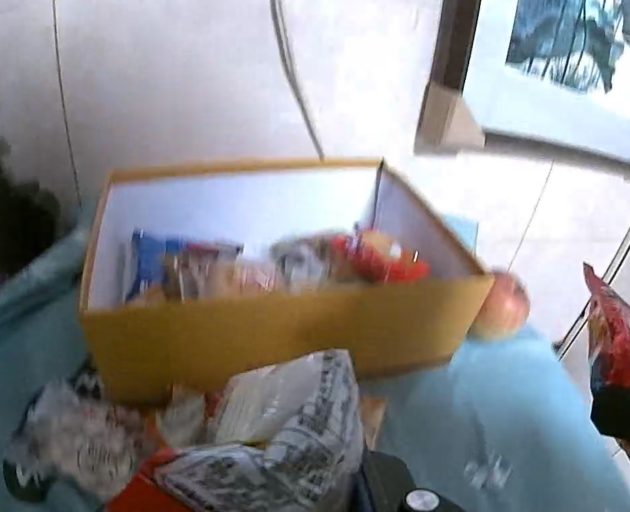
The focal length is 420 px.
I need to know: is the spot at (534,258) nearer the camera than the spot at (414,49) is? Return JSON. -> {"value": false}
Give me the range from the camera to the spot at (157,370). I need it in centimetres. Round it. Return JSON. -> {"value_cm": 28}
which is deeper the spot at (577,303) or the spot at (192,418)
Return JSON. -> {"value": "spot at (577,303)"}
In this picture, how far from the camera is the spot at (180,105)? I need it in centimetres. Round it. Return JSON. -> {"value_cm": 46}
From this vantage point, how far off is the spot at (407,93)? I need it in centimetres. Round it. Return JSON. -> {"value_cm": 54}
Estimate the distance that separates the spot at (157,370) and the spot at (577,303). I need it in centimetres. Round it. Return JSON. -> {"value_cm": 119}
